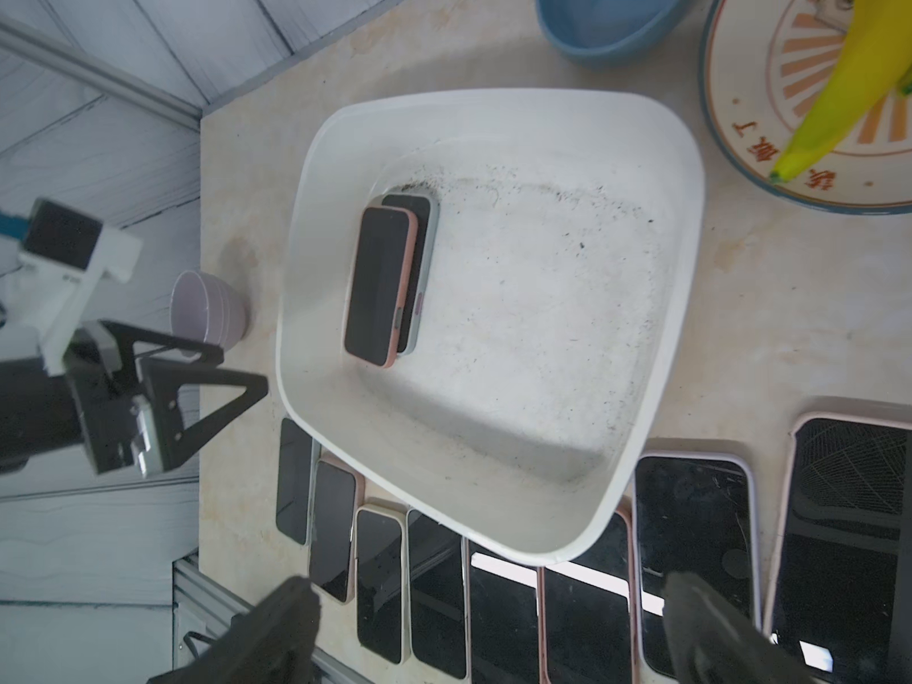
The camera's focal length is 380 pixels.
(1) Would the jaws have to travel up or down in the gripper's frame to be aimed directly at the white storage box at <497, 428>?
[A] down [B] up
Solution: [A] down
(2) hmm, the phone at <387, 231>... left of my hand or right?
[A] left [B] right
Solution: [A] left
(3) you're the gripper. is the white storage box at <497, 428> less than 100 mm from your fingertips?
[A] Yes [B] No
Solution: [B] No
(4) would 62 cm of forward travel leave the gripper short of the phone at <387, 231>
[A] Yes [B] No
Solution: [B] No
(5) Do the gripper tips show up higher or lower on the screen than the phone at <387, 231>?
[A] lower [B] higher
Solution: [A] lower
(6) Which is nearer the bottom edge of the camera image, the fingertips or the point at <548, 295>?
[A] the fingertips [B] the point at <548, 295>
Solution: [A] the fingertips
